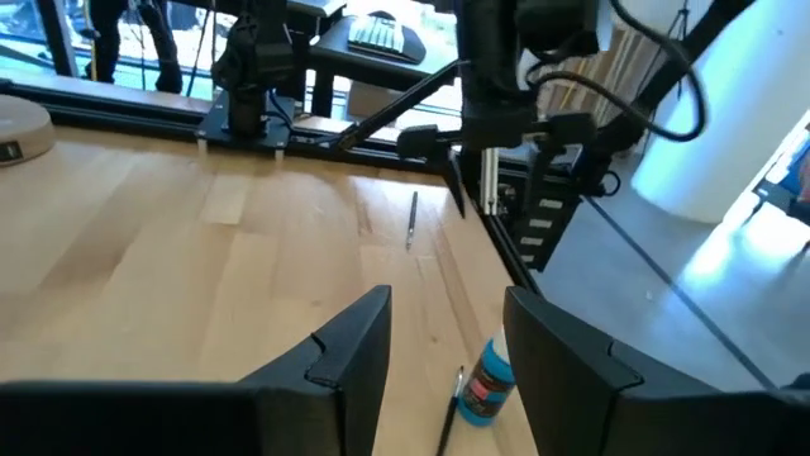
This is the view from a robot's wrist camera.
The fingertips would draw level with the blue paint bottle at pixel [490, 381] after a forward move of 0.156 meters.
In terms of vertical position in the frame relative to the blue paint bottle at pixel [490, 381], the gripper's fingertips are further up.
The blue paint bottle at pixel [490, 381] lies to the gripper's right.
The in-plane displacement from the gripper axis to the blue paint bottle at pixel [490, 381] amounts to 0.051 meters right and 0.156 meters down.
